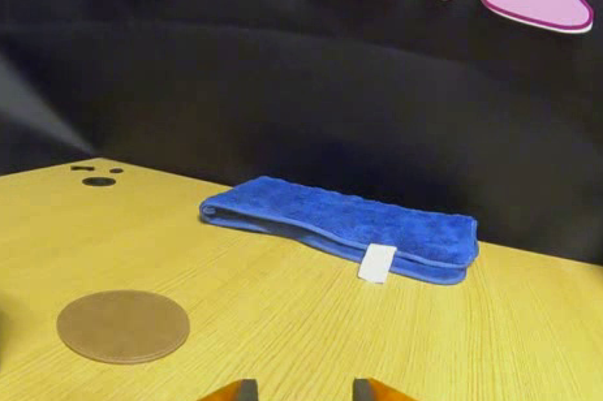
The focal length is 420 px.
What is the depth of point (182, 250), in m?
0.444
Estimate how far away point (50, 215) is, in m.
0.482
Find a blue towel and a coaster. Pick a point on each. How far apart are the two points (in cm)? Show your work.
Blue towel: at (337, 223), depth ~ 54.3 cm
Coaster: at (124, 327), depth ~ 27.4 cm
Difference in the image plane ~ 19.1 cm
Depth difference = 54.3 - 27.4 = 26.9 cm
Straight-line distance = sqrt(difference in the image plane**2 + depth difference**2) = sqrt(19.1**2 + 26.9**2) = 33.0 cm
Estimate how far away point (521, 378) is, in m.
0.265
